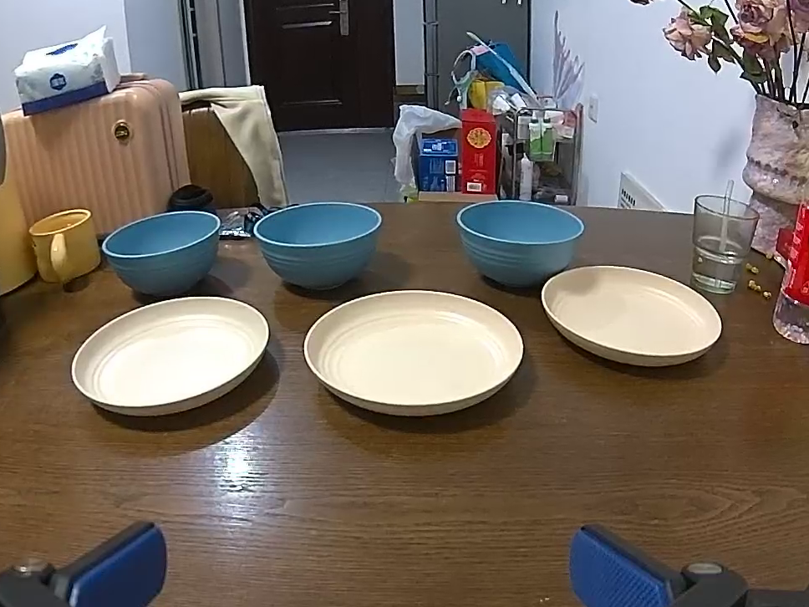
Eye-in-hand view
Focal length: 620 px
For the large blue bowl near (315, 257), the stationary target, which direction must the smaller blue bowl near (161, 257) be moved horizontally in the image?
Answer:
Right.
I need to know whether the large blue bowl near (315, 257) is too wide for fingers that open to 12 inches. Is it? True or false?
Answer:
False.
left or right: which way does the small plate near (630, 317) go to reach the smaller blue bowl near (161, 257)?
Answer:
Left.
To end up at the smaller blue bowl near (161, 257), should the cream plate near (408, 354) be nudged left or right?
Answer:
Left.
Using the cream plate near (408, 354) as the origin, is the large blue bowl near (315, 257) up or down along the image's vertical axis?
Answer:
Up.
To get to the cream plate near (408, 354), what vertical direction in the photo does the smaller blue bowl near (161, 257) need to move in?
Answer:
Down.
